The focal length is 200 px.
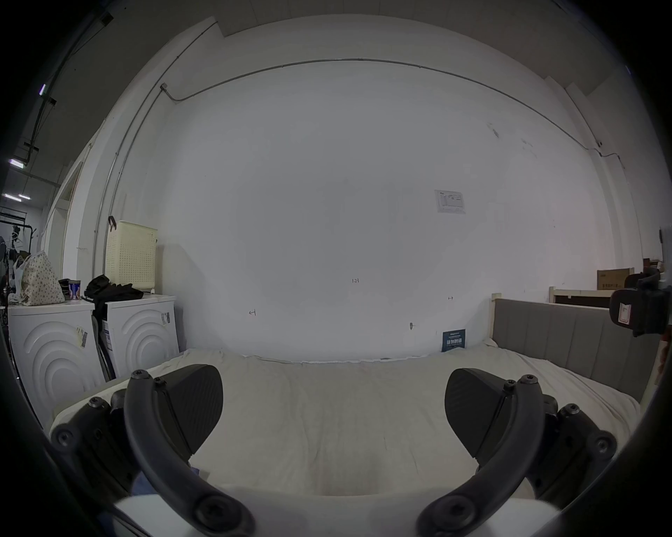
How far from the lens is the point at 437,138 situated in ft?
3.88

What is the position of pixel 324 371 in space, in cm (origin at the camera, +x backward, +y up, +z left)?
(-91.6, -51.4, 6.1)

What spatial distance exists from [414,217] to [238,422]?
1.34m

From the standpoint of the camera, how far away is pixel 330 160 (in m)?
1.20

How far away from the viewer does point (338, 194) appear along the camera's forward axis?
118.6 centimetres

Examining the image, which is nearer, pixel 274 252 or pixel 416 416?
pixel 416 416

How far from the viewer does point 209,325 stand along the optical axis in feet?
3.89

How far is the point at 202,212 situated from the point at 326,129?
108.9cm

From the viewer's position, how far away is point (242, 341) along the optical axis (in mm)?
1166

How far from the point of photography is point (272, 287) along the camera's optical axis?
1176 mm

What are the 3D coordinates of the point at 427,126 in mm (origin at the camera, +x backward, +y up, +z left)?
(-1190, 1120, -709)

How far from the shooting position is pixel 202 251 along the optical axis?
1.21 m

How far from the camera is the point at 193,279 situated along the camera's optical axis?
3.965 ft

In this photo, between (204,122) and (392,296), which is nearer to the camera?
(392,296)

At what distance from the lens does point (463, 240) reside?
1146mm

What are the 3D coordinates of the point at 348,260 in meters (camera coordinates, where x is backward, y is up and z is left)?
(-1.166, 0.050, -0.071)

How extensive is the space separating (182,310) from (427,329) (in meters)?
1.74

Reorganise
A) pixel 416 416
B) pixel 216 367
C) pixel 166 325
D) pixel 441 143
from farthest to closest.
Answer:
pixel 441 143
pixel 166 325
pixel 216 367
pixel 416 416

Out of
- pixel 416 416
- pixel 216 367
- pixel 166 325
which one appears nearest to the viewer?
pixel 416 416

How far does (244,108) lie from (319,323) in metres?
1.89

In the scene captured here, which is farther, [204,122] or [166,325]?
[204,122]

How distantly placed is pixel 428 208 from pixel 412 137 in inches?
22.68

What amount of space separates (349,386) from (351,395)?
74mm
